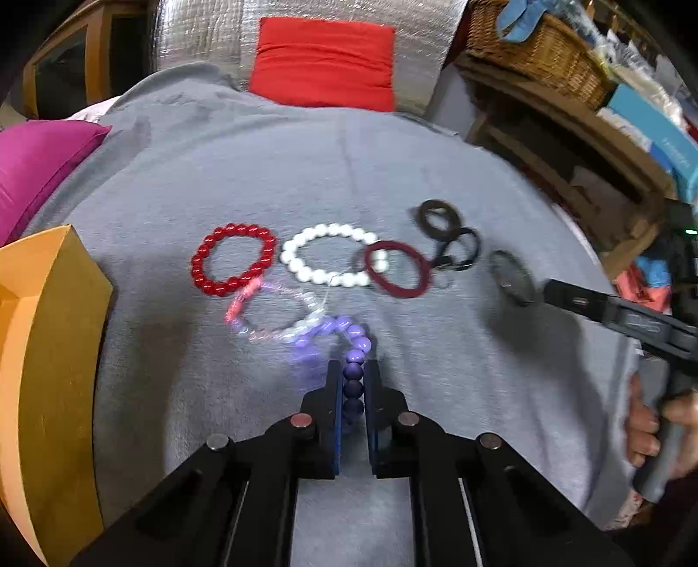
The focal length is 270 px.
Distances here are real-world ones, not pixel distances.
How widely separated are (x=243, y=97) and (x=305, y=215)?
42.9 cm

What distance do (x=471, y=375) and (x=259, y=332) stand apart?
135mm

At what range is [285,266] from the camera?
181 mm

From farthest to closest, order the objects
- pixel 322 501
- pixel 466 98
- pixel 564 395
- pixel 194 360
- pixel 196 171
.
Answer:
pixel 466 98 > pixel 196 171 > pixel 564 395 > pixel 194 360 > pixel 322 501

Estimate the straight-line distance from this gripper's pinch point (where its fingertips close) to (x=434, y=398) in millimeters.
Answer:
56

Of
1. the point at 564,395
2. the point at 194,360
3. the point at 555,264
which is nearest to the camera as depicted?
the point at 194,360

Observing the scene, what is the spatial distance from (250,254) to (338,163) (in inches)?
6.89

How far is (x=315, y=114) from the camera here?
40.9 centimetres

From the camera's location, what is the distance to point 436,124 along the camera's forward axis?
0.861 meters

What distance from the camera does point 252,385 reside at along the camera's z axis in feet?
0.431

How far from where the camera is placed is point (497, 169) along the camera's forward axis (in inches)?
16.47

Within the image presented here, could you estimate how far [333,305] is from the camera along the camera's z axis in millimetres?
168

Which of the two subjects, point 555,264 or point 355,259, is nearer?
point 355,259

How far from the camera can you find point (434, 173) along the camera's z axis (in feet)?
1.068

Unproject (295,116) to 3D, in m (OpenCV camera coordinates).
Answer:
(-0.093, -0.319, 0.380)

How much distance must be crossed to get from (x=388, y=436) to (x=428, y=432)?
0.012m

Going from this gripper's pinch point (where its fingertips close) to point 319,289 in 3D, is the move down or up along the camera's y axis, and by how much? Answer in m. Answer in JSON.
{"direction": "up", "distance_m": 0.041}

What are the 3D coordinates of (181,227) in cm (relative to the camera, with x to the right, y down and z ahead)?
(-14.1, -6.1, 18.9)

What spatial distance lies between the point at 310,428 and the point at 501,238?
289mm

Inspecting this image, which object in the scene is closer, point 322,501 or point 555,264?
point 322,501

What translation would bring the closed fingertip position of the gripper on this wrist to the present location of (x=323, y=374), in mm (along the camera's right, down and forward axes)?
(-14, 6, 11)

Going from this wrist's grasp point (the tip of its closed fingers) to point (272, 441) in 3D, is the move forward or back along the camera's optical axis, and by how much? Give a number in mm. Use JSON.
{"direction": "back", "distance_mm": 62}

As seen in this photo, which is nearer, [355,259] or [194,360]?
[194,360]

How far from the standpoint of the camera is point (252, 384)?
5.19 inches

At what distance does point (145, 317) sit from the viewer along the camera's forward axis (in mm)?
140

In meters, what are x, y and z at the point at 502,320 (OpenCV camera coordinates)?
(0.124, 0.017, 0.191)
